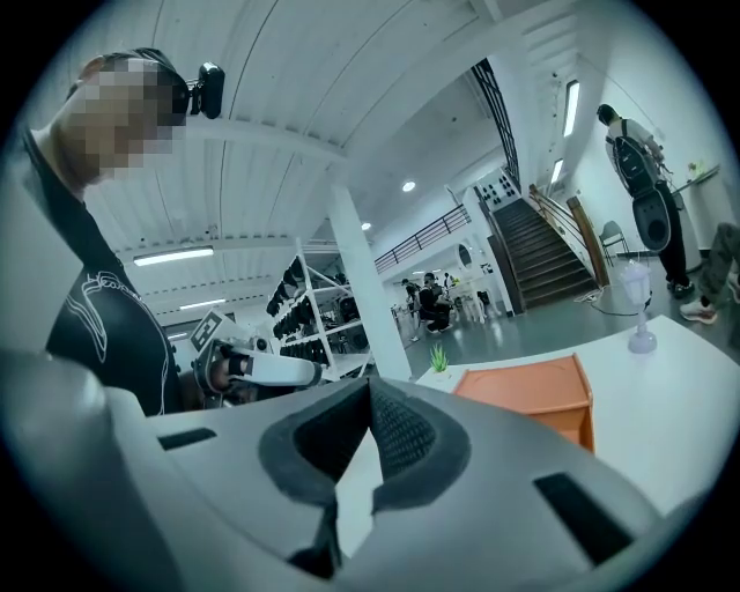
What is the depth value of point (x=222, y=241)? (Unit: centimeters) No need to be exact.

218 centimeters

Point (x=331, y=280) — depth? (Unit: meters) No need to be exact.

1.81 meters

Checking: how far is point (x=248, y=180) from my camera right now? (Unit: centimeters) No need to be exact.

153 centimeters

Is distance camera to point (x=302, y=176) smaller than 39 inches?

no

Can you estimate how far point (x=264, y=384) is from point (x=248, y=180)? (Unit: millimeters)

2314 millimeters

